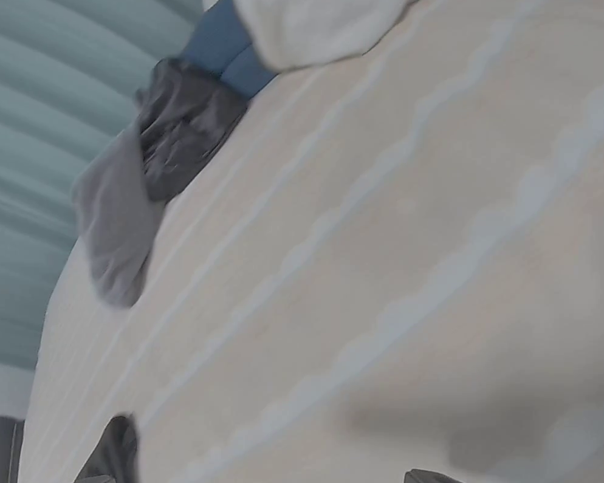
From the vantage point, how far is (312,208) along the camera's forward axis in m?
0.209

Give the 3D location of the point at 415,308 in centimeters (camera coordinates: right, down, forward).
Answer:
(5.0, 2.7, 13.3)

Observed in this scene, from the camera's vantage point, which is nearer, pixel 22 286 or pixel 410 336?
pixel 410 336

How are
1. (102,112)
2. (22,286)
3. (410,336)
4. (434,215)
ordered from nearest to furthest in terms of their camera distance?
(410,336) → (434,215) → (102,112) → (22,286)

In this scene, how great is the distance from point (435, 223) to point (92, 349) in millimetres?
531

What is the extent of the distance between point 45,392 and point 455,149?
1.055 m

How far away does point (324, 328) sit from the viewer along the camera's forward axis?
15.9cm

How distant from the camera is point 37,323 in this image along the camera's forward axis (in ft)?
5.541

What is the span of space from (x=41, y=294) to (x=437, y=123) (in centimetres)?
225.8

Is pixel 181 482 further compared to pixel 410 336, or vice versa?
pixel 181 482

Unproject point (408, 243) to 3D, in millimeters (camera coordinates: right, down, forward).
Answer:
(51, 0, 151)

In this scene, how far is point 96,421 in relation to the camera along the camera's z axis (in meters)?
0.312

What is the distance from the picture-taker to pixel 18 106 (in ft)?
3.424

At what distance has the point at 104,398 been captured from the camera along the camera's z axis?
31.7 centimetres

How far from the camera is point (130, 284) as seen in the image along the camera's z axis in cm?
35.2

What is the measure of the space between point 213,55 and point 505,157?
312 mm

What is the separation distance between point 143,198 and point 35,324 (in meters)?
2.179

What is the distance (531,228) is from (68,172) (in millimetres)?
1721

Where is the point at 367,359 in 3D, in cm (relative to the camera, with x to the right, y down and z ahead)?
(3.1, 5.2, 13.5)

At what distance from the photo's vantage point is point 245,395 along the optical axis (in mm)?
172

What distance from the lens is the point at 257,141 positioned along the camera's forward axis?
30.8 centimetres

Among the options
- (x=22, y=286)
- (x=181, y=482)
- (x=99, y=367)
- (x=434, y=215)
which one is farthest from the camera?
(x=22, y=286)

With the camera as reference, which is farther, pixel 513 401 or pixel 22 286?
pixel 22 286
